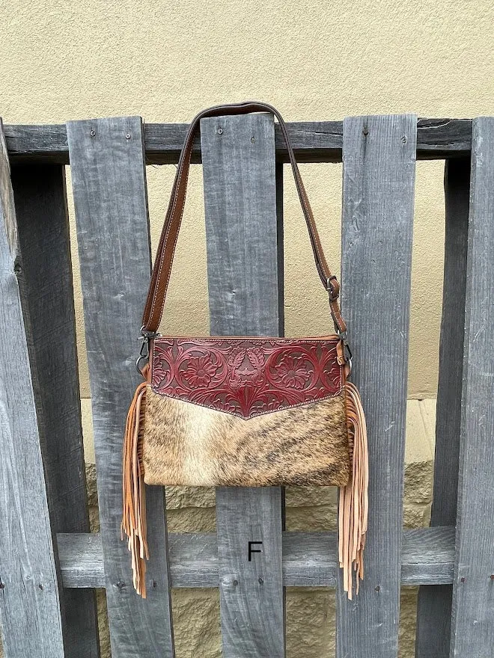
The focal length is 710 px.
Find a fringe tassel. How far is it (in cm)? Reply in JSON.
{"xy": [353, 497], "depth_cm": 91.9}
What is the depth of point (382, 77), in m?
1.295
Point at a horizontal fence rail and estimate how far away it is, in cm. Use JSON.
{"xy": [300, 137], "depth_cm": 87.8}
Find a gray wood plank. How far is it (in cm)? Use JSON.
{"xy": [297, 557], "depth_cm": 99.2}
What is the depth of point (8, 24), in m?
1.291
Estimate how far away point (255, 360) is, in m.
0.877
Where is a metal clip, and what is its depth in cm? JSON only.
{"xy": [144, 348], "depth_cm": 93.5}
